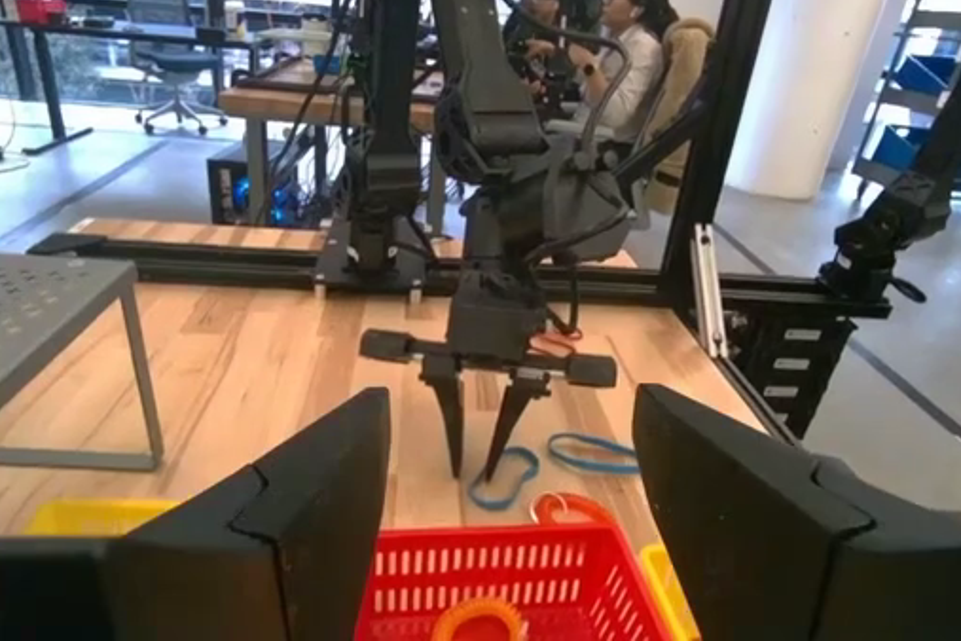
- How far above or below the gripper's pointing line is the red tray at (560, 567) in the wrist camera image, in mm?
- Approximately 201 mm down.
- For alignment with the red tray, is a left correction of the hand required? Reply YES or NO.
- NO
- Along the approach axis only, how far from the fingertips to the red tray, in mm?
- Something like 177 mm.
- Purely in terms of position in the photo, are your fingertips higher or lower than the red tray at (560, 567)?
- The fingertips are higher in the photo.
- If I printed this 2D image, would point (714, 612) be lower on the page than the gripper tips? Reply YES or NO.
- YES.
